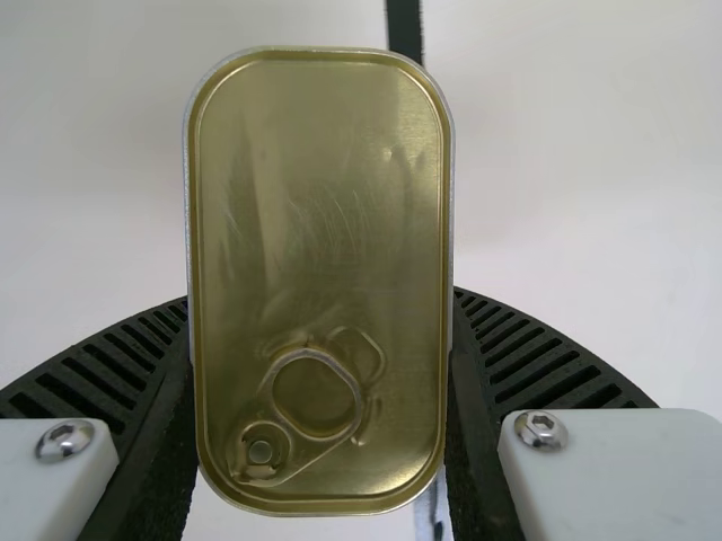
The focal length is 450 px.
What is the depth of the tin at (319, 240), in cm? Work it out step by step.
Physical size ≈ 9.4 cm
Edges: (317, 49), (323, 516)
Size in the image = sqrt((323 - 317)^2 + (516 - 49)^2) = 467 px
Distance = focal length * physical size / size in the image = 450 * 9.4 / 467 = 9.1 cm
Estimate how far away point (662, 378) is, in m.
0.244
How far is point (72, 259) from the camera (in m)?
0.217
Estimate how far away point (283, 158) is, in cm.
8.7
